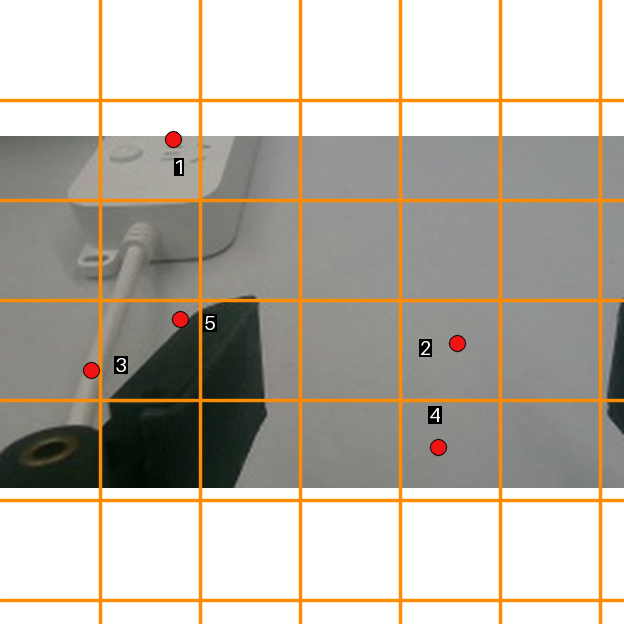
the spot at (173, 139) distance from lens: 274mm
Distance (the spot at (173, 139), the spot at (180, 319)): 104mm
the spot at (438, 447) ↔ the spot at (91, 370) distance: 113mm
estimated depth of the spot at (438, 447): 171mm
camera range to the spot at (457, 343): 203mm
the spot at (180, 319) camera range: 224mm
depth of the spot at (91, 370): 174mm
